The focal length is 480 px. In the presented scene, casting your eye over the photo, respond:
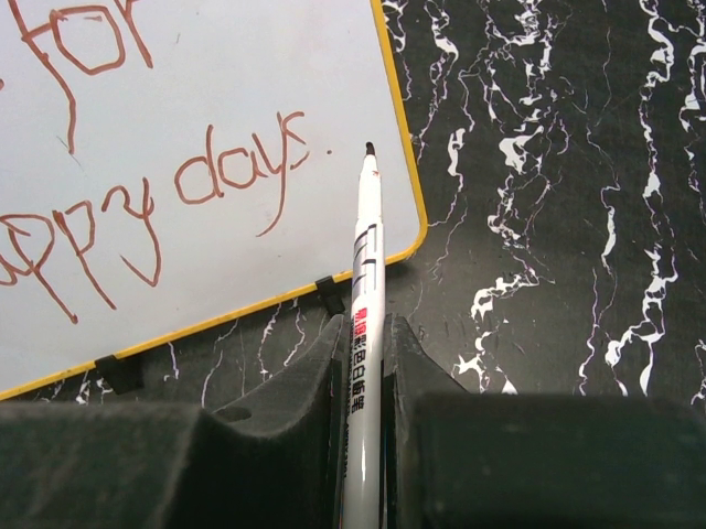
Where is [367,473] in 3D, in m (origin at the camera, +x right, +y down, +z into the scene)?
(0.003, 0.046, 0.104)

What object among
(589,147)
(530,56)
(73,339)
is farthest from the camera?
(530,56)

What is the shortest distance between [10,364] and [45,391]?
0.041 meters

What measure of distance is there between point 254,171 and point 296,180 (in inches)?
1.04

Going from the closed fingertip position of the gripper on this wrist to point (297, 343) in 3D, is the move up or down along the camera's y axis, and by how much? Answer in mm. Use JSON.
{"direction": "down", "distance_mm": 41}

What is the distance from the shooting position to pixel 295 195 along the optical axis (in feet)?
1.036

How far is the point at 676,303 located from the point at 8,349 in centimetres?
48.8

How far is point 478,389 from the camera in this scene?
34.7 centimetres

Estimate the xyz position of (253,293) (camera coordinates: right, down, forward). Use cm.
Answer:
(-7.0, 2.1, 34.7)

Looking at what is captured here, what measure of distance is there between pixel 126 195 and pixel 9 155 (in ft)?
0.192

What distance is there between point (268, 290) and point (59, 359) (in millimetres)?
149

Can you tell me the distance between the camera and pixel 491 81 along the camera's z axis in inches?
17.95

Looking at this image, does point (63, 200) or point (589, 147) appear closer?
point (63, 200)

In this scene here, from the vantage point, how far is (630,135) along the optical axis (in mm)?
423

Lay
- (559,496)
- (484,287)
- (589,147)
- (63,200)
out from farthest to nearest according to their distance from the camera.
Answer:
(589,147) → (484,287) → (63,200) → (559,496)

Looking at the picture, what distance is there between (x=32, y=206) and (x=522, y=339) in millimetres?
335

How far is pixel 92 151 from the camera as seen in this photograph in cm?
28.1

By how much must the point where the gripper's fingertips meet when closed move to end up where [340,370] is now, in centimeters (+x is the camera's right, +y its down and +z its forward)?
(-0.8, 0.5, -4.2)

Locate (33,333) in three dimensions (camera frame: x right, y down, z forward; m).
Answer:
(-0.209, 0.045, 0.329)

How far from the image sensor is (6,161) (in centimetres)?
27.5

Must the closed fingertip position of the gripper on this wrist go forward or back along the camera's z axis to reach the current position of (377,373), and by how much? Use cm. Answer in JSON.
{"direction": "back", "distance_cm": 2.5}

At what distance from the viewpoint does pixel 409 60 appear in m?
0.471

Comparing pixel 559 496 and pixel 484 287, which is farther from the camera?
pixel 484 287

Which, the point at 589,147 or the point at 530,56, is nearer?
the point at 589,147

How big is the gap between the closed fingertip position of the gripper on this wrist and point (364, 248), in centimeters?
2.4

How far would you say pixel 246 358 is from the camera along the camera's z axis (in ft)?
1.210

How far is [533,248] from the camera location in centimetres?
38.7
